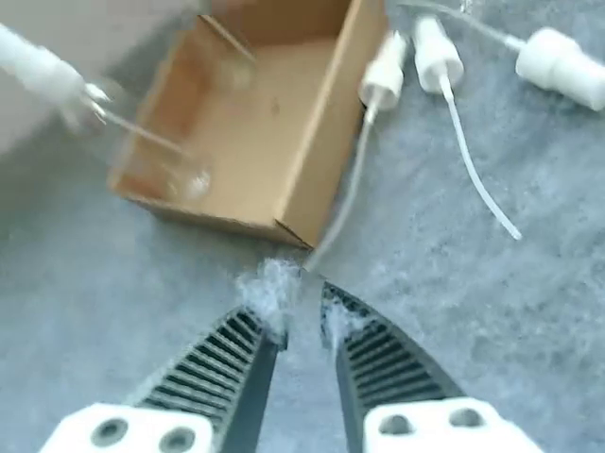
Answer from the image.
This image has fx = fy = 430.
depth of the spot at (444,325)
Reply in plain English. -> The z-distance from the camera to the spot at (444,325) is 19.3 centimeters.
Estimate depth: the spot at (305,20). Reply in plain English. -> In camera coordinates, the spot at (305,20) has a depth of 29.0 centimeters.
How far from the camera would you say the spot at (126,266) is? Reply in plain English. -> The spot at (126,266) lies at roughly 32.3 centimeters from the camera.
